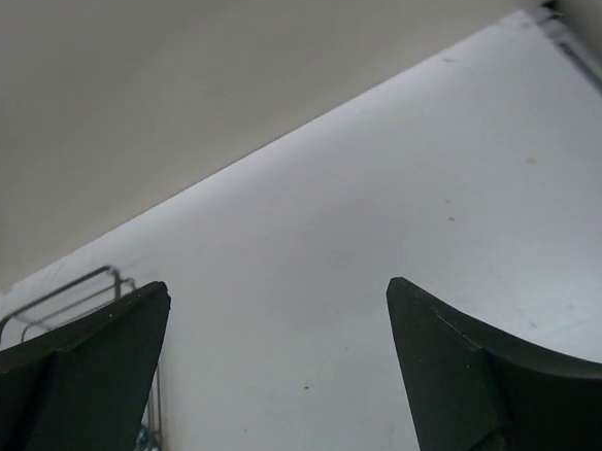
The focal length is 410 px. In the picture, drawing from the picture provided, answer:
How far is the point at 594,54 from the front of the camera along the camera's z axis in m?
0.49

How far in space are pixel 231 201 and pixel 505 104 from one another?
39.9 centimetres

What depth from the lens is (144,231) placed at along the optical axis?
0.70 metres

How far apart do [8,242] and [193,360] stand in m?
0.44

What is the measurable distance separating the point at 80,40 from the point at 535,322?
56.8 centimetres

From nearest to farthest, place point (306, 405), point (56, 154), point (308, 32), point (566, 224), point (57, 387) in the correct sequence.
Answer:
point (57, 387) → point (566, 224) → point (306, 405) → point (308, 32) → point (56, 154)

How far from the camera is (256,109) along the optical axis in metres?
0.59

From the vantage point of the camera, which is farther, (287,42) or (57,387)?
(287,42)

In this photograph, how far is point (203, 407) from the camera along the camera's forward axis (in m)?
0.52

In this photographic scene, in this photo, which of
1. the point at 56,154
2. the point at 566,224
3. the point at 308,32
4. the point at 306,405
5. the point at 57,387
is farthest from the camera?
the point at 56,154

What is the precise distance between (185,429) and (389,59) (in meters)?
0.57

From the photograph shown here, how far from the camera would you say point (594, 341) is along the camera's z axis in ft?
1.23

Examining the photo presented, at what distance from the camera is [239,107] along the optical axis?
580mm

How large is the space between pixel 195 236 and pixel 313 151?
228mm

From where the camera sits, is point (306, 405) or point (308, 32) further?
point (308, 32)

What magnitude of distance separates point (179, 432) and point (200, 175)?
38.8 centimetres

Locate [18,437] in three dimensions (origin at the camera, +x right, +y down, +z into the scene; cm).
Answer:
(-4.8, 3.6, 6.6)

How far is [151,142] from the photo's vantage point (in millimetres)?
597

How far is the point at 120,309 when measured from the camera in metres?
0.11

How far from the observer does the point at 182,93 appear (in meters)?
0.54

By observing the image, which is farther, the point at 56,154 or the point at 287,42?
the point at 56,154

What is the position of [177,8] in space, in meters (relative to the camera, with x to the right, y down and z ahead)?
(-0.136, -0.239, 0.447)

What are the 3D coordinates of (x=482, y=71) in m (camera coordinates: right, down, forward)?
(0.236, -0.200, 0.534)
